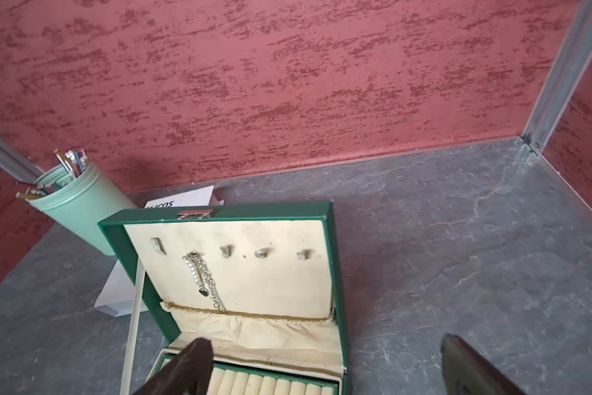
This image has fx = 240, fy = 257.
measured depth of the dark green jewelry box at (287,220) (millimetres)	192
TCP to the lid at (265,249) along tool axis (millimetres)	125
lateral correction for the lid	left
the dark green jewelry box left or right of hand	left
